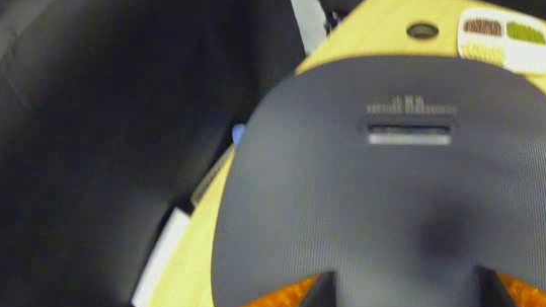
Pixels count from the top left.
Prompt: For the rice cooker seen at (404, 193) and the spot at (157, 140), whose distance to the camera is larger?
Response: spot at (157, 140)

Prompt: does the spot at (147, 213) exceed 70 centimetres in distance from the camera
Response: yes

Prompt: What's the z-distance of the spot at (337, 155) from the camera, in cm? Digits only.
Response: 18.5

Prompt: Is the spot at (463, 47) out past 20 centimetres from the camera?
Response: yes

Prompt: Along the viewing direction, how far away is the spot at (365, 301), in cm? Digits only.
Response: 14.3

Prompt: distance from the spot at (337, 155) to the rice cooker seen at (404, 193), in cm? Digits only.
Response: 4.6

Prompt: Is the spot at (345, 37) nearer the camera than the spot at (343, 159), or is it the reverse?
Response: spot at (343, 159)

